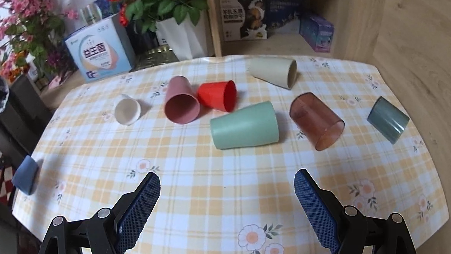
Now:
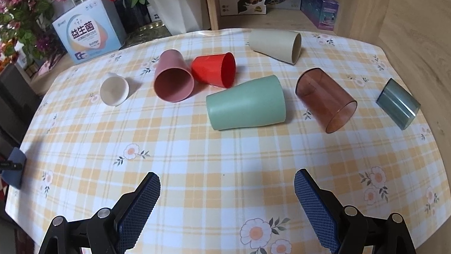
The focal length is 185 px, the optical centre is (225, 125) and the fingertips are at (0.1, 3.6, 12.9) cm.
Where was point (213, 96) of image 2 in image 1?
[216, 119]
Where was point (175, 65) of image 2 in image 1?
[183, 91]
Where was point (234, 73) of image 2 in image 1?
[235, 98]
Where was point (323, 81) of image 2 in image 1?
[314, 104]
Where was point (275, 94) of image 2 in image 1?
[270, 118]
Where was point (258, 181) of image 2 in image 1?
[254, 192]
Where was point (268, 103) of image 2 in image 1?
[264, 125]
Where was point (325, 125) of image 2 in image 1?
[314, 144]
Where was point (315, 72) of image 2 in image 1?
[307, 97]
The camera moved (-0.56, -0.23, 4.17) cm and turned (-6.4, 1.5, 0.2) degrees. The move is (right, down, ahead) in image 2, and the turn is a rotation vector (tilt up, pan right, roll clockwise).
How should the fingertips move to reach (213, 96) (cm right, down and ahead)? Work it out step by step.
Match in image 1: (216, 119)
Lens distortion: small
Corrected for the turn = (216, 119) rotated by (6.4, -1.5, -0.2) degrees = (211, 98)
Shift in x = 211 - 213 = -2 px, too small to triangulate
Estimated depth ≈ 25.6 cm
Right of the camera = (x - centre x) · depth / focal length = (213 - 225) · 25.6 / 185 = -1.7 cm
Down from the camera = (y - centre y) · depth / focal length = (96 - 125) · 25.6 / 185 = -4.0 cm
From the fingertips = (right, down, depth) - fingertips = (-1.7, -4.0, 25.6) - (0.1, 3.6, 12.9) = (-1.8, -7.6, 12.7) cm
Between the fingers? no
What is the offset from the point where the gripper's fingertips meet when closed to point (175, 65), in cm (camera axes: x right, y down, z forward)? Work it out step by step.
Match in image 1: (183, 91)
Lens distortion: small
Corrected for the turn = (183, 91) rotated by (6.4, -1.5, -0.2) degrees = (176, 69)
Shift in y = 69 - 65 = 4 px, too small to triangulate
Estimated depth ≈ 28.2 cm
Right of the camera ≈ -8.1 cm
Down from the camera ≈ -9.8 cm
From the fingertips = (right, down, depth) - fingertips = (-8.1, -9.8, 28.2) - (0.1, 3.6, 12.9) = (-8.2, -13.4, 15.3) cm
Between the fingers? no
